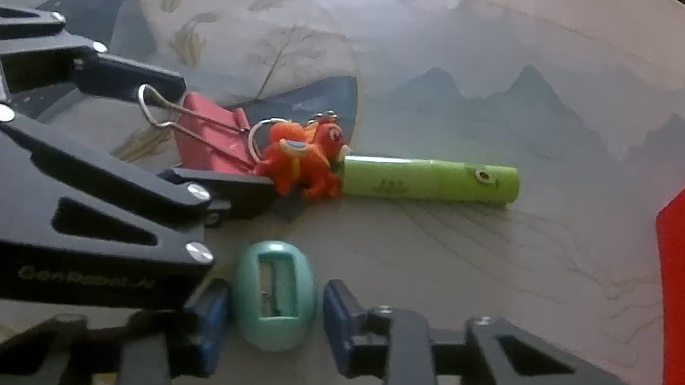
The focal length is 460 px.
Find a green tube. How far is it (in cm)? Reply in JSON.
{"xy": [392, 178], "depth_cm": 18.4}
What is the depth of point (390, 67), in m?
0.241
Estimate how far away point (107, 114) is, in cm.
22.0
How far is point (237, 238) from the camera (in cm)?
18.3
